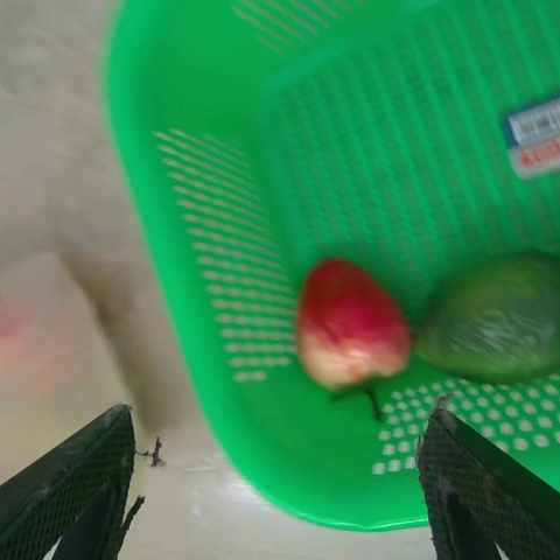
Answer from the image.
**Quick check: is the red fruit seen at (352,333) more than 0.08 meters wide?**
nope

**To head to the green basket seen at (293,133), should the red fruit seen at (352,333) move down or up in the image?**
up

